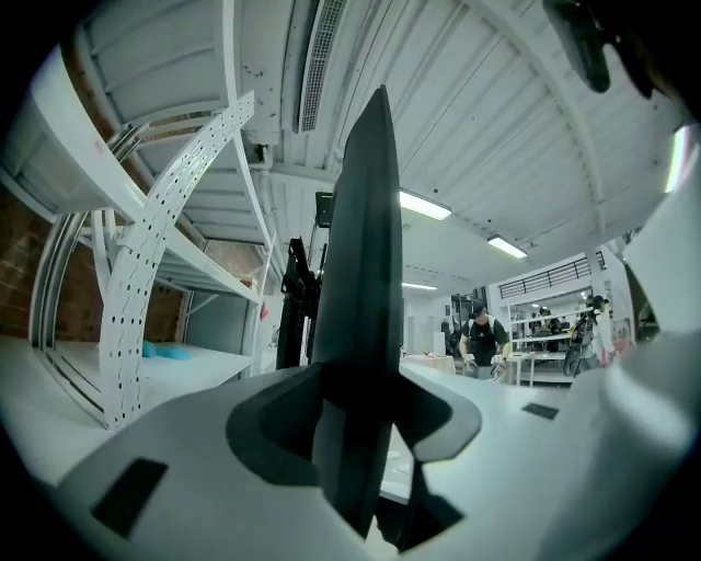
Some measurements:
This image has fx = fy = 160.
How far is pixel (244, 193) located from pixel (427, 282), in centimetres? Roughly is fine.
About 496 cm.

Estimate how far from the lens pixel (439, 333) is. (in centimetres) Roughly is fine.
About 528 cm.

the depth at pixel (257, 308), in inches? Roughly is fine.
About 44 in.

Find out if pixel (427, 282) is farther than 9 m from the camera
No.

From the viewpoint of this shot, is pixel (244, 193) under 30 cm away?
No.

